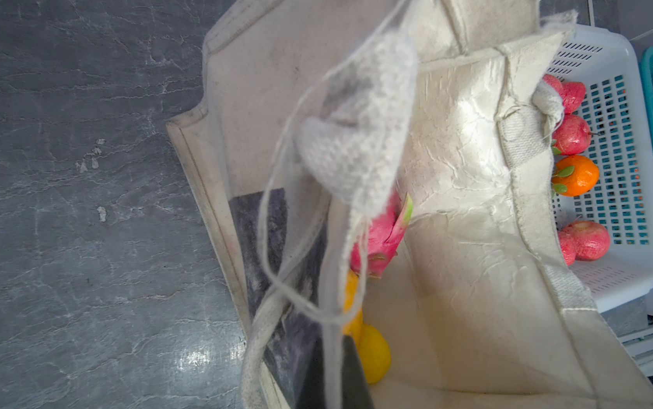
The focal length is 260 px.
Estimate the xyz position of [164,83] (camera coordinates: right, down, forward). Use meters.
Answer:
(-0.178, -0.124, 0.288)

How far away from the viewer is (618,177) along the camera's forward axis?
0.42 meters

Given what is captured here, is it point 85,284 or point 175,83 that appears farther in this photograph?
point 175,83

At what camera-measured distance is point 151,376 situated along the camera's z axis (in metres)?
0.27

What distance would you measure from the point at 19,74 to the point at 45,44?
0.04m

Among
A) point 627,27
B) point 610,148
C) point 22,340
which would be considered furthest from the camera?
point 627,27

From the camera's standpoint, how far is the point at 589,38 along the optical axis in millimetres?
371

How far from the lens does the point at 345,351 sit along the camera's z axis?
0.256ft

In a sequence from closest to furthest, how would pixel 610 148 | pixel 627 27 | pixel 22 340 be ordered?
pixel 22 340, pixel 610 148, pixel 627 27

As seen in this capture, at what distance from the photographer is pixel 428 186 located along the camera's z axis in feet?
0.91

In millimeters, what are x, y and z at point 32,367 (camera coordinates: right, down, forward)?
(-270, 139, 240)

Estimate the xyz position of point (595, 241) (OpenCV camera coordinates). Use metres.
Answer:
(0.421, 0.054, 0.406)

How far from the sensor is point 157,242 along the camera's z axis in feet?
0.91

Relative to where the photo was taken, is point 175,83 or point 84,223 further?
point 175,83

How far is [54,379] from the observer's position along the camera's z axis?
0.24 meters

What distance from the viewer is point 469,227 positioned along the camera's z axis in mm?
283

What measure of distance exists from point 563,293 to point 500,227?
0.232 ft

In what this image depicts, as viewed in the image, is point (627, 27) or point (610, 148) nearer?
point (610, 148)

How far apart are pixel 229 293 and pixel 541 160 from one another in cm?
32.9

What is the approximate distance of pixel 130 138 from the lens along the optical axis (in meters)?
0.28

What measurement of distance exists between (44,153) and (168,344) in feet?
0.70

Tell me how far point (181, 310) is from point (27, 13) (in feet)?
1.02

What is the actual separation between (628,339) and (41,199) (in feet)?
3.15
